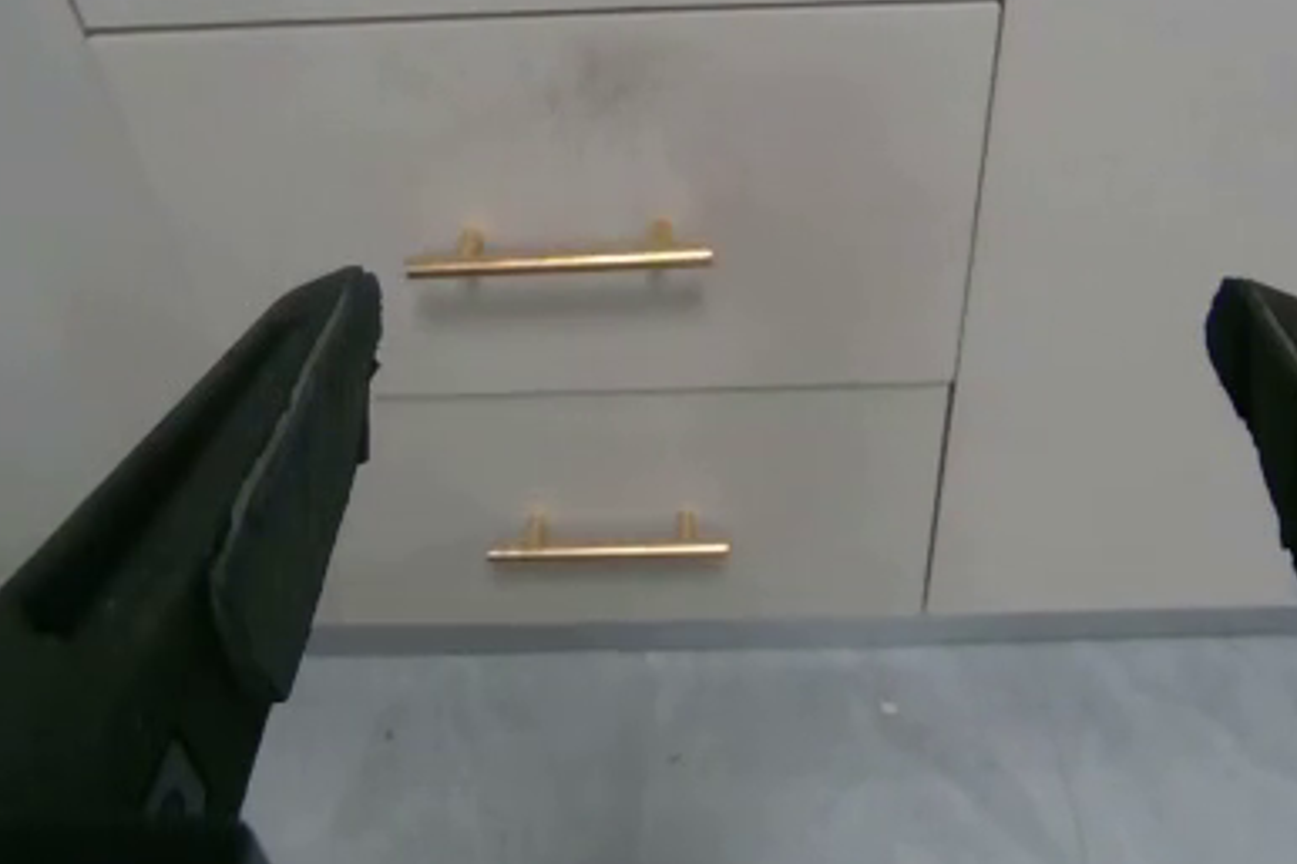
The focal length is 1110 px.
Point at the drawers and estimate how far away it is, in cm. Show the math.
Location: (559, 203)
Opposite edges: (177, 218), (973, 195)
Apparent size = sqrt((973 - 177)^2 + (218 - 195)^2) = 796 px
Actual size ≈ 41.1 cm
Distance = focal length * actual size / apparent size = 1110 * 41.1 / 796 = 57.3 cm
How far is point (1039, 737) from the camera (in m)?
0.768
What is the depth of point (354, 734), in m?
0.782
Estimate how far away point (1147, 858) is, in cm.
69.6
